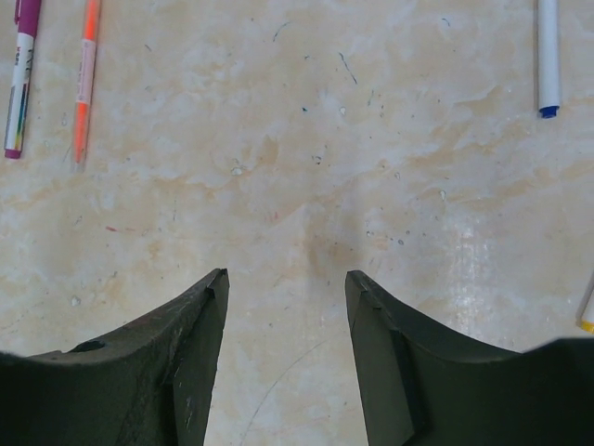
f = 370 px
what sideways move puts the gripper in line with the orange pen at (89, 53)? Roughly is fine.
left by 16 centimetres
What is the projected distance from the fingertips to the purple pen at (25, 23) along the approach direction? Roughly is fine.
approximately 23 centimetres
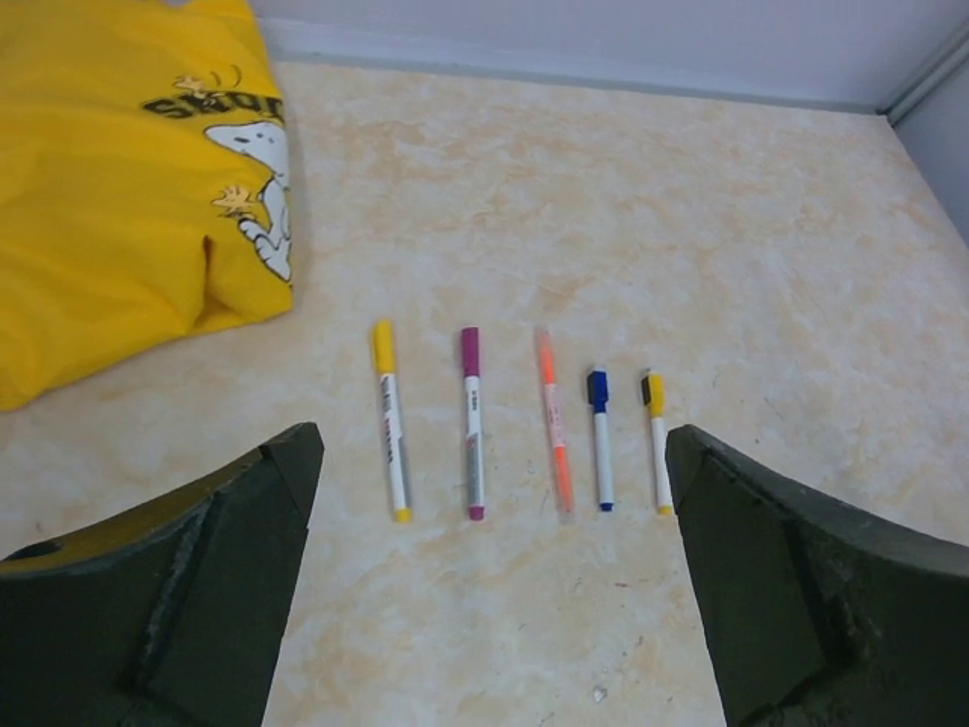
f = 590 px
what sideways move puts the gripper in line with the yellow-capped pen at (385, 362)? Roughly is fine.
left by 8 centimetres
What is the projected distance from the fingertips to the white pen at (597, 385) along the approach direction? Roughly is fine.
approximately 19 centimetres
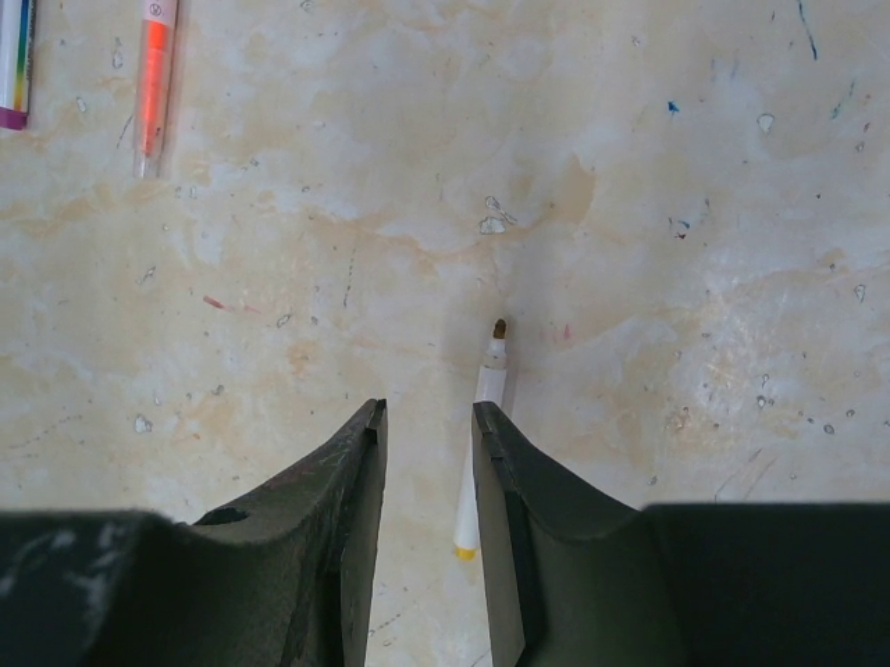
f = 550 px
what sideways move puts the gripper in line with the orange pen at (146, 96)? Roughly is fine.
left by 10 centimetres
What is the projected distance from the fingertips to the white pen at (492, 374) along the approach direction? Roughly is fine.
approximately 3 centimetres
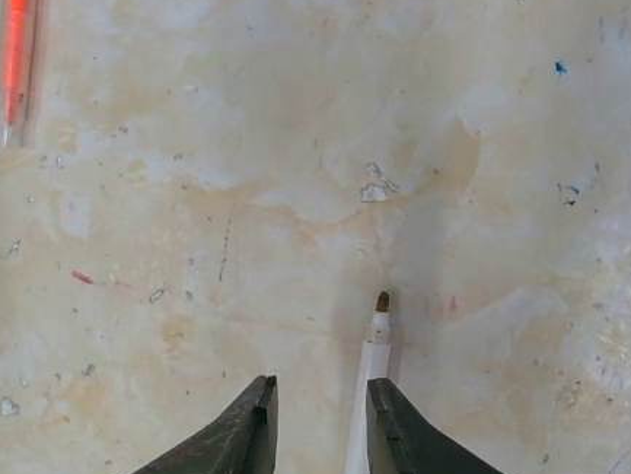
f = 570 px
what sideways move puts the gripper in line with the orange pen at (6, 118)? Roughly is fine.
left by 11 centimetres
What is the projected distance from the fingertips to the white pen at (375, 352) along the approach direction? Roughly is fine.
approximately 3 centimetres
